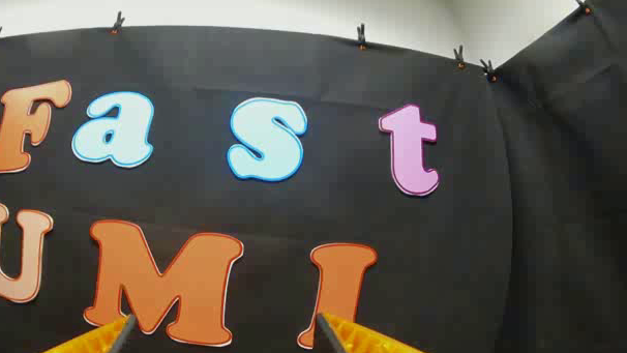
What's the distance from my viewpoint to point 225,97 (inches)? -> 29.9 in
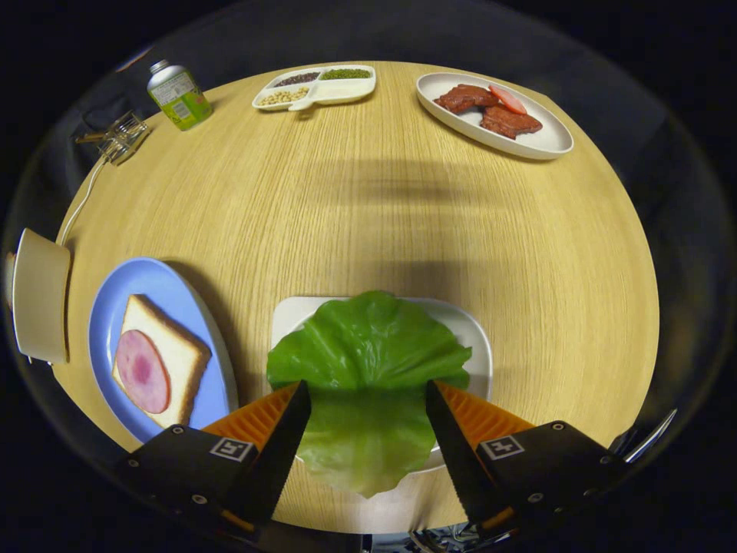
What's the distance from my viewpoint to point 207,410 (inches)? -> 5.4 in
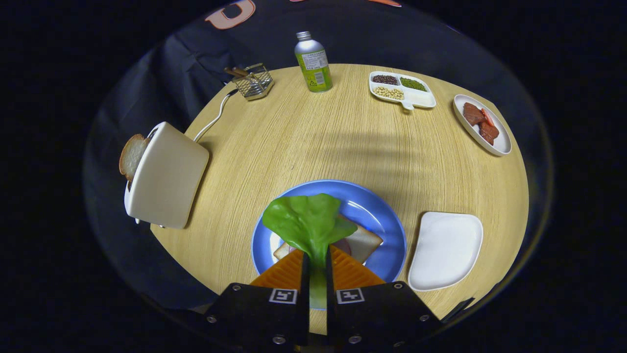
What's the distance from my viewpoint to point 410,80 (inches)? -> 11.7 in
